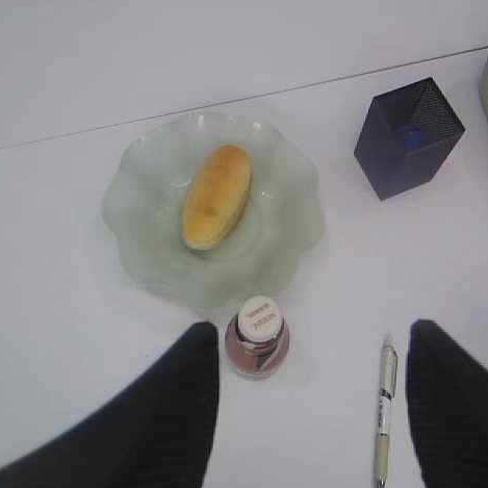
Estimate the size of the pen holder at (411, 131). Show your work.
Actual size: about 12.3 cm
Opposite edges: (359, 163), (452, 110)
Size in the image = sqrt((452 - 359)^2 + (163 - 110)^2) = 107 px
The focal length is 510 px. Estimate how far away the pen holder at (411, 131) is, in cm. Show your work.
Distance = focal length * actual size / size in the image = 510 * 12.3 / 107 = 58.6 cm
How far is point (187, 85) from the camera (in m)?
0.630
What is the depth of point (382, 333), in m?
0.534
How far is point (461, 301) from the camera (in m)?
0.557
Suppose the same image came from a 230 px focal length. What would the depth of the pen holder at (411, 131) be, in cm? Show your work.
Distance = focal length * actual size / size in the image = 230 * 12.3 / 107 = 26.4 cm
